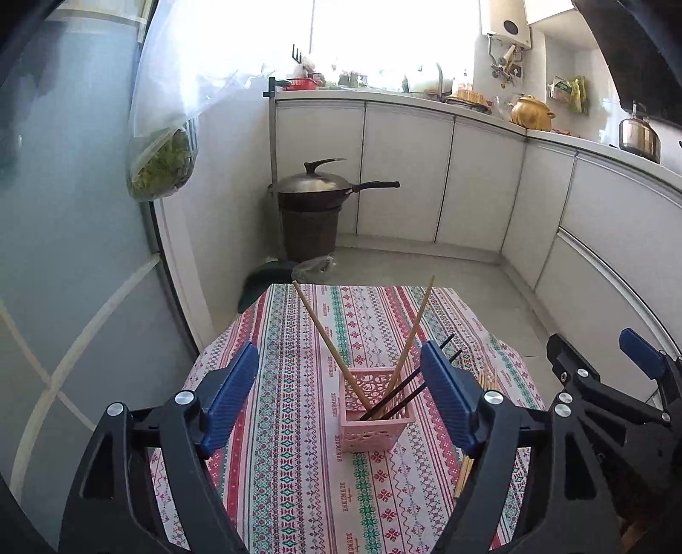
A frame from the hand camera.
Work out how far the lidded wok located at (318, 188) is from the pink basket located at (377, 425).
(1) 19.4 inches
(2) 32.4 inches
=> (2)
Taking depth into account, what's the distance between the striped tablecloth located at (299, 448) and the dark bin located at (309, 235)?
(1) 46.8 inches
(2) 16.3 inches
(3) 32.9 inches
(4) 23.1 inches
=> (3)
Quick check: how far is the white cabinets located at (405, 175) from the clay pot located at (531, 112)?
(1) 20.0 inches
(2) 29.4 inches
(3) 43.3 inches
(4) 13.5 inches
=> (2)
